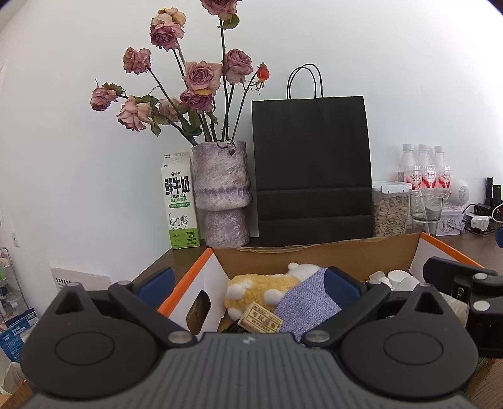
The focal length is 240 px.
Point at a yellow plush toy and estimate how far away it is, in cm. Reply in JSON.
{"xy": [266, 290], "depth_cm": 23.7}
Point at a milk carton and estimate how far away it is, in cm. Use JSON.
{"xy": [175, 170], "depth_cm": 53.0}
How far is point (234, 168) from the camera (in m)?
0.497
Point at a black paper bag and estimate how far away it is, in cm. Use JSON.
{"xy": [311, 145], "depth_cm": 47.1}
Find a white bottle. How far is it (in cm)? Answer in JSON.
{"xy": [428, 172], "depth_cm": 49.6}
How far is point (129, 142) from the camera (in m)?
0.628
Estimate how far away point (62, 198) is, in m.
0.704
